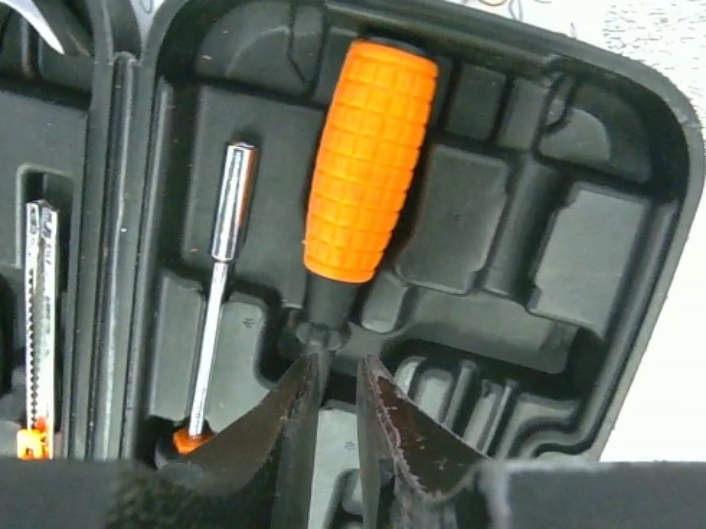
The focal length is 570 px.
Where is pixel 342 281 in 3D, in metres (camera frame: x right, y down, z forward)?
(-0.003, 0.005, 0.161)

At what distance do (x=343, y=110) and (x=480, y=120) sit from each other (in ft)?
0.135

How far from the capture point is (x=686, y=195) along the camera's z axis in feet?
0.447

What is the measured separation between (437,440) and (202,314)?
10.5cm

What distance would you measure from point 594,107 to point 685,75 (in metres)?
0.028

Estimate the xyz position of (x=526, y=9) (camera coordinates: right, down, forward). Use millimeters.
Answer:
(48, -70, 160)

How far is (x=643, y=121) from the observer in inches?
5.82

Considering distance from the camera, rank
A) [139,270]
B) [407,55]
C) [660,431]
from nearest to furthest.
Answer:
1. [407,55]
2. [139,270]
3. [660,431]

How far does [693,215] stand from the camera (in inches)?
5.42

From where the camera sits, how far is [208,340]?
0.173 meters

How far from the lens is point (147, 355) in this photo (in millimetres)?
176

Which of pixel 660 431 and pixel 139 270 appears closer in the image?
pixel 139 270

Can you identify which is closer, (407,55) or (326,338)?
(407,55)

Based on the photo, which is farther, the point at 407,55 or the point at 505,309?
the point at 505,309

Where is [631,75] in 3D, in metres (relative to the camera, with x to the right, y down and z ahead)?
(0.063, -0.043, 0.131)

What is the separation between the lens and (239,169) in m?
0.159

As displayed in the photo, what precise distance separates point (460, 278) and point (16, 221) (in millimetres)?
132

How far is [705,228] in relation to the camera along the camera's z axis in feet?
0.562

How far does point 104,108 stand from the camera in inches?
5.80

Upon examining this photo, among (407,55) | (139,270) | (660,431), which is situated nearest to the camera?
(407,55)

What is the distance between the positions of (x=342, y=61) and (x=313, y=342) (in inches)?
3.16

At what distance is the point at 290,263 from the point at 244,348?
0.030 metres

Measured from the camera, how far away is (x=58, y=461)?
0.111ft
